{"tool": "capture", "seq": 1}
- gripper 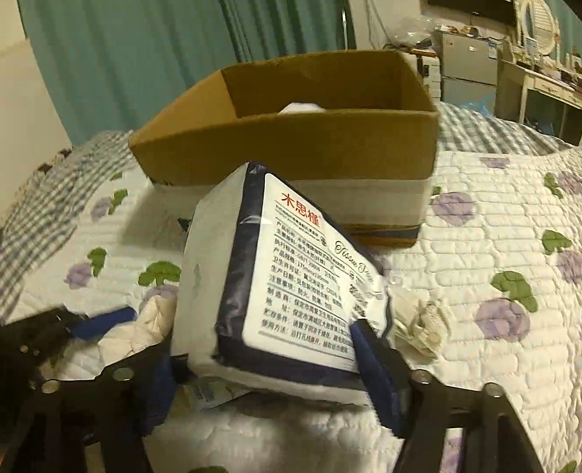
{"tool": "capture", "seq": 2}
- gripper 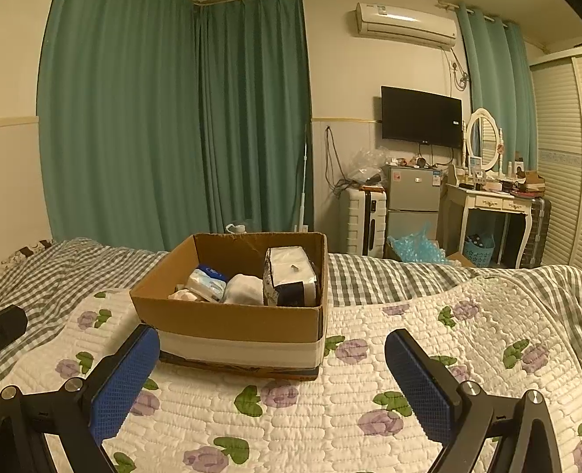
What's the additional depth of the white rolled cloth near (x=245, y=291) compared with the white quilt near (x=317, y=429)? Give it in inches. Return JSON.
{"answer_in": 5.4}

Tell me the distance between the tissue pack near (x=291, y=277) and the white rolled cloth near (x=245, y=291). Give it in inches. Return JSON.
{"answer_in": 4.5}

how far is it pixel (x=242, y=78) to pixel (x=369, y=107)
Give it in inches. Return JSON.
{"answer_in": 41.5}

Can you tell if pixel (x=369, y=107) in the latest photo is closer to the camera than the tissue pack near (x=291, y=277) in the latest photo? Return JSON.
{"answer": false}

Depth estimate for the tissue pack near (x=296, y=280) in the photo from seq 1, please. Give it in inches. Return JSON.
{"answer_in": 3.7}

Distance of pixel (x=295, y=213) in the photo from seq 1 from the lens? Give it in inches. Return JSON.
{"answer_in": 4.3}

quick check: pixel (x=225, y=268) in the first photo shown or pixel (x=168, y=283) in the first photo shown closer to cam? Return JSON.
{"answer": "pixel (x=225, y=268) in the first photo shown"}

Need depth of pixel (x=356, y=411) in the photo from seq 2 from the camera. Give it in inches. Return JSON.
{"answer_in": 9.5}

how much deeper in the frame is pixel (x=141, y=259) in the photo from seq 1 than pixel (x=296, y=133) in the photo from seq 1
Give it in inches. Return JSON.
{"answer_in": 3.8}

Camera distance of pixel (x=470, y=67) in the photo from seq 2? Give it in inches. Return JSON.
{"answer_in": 64.3}

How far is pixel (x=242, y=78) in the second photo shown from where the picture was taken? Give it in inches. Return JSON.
{"answer_in": 77.3}

